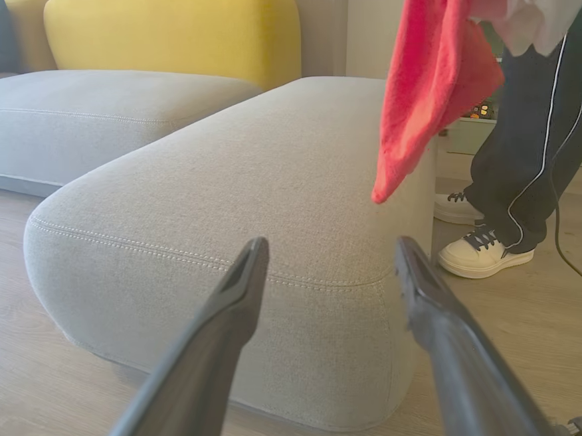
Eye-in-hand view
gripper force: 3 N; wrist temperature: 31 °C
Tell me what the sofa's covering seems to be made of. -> woven fabric
Need depth of pixel (90, 330) from the camera. Report lengths in inches. No need to be exact. -> Around 20 inches.
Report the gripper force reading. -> 3 N
Is the seat at pixel (236, 198) less than 40 inches out from the lens? Answer yes or no. -> yes
which one is more distant pixel (22, 127) or pixel (22, 389) -> Pixel (22, 127), I'd say.
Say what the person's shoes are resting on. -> The person's shoes are resting on the floor.
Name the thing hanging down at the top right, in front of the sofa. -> a red cloth
10 inches: is pixel (557, 231) farther than that from the camera? Answer yes or no. -> yes
